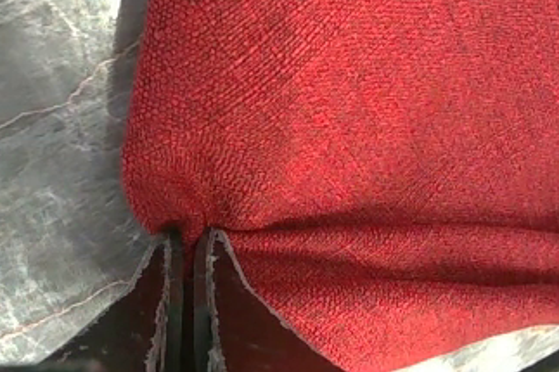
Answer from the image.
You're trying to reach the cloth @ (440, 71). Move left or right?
Right, judging by the image.
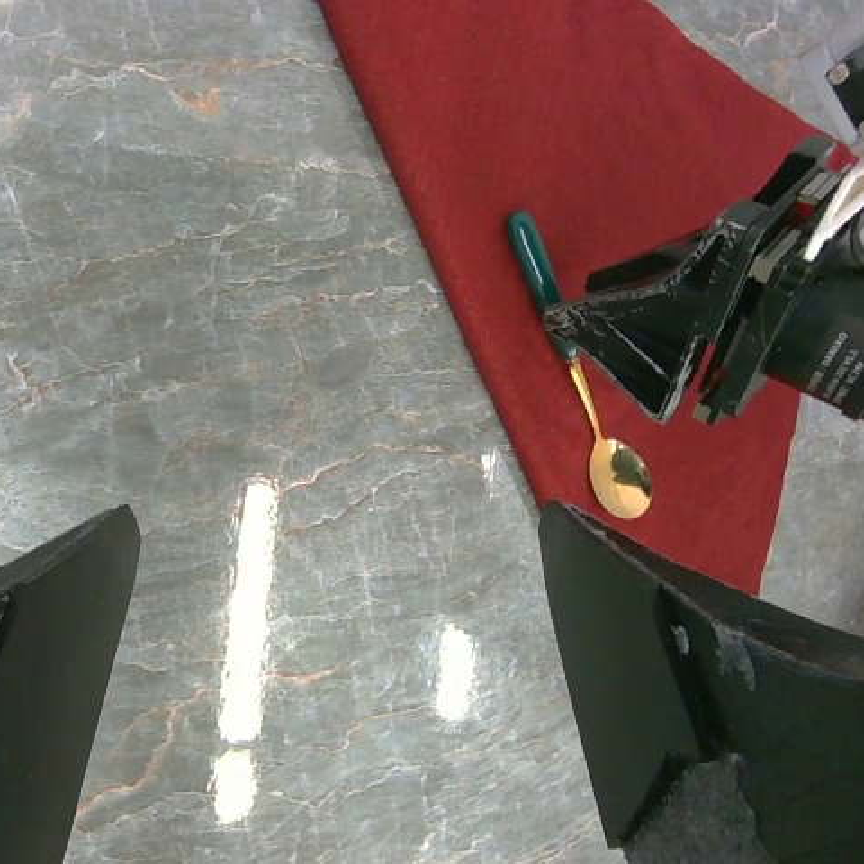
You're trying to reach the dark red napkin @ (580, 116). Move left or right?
Right, judging by the image.
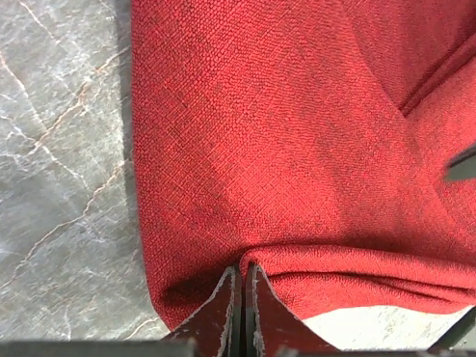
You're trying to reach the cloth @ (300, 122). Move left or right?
Right, judging by the image.
